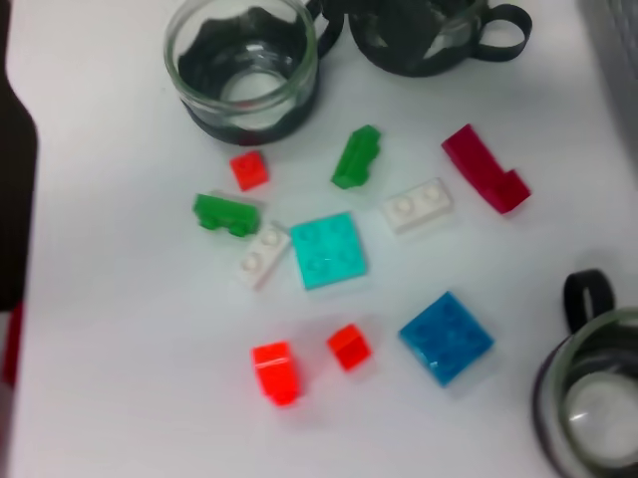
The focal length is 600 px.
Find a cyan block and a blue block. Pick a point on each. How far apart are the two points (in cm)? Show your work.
Cyan block: pixel (327, 250), depth ≈ 29.9 cm
Blue block: pixel (446, 336), depth ≈ 27.8 cm
Gap in the image plane ≈ 6.7 cm
Depth gap = 29.9 − 27.8 = 2.1 cm
Straight-line distance = √(gap in the image plane² + depth gap²) = √(6.7² + 2.1²) = 7.0 cm
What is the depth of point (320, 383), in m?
0.28
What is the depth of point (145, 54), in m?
0.36
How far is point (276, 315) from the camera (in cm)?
29.5
